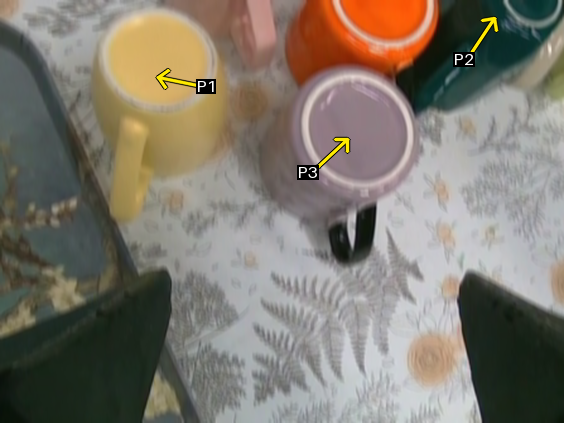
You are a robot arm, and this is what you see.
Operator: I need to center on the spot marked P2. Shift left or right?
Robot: right
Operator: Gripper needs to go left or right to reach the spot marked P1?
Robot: left
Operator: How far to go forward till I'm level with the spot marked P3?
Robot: 0.140 m
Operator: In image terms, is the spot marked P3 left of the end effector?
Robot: no
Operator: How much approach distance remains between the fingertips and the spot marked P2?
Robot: 0.207 m
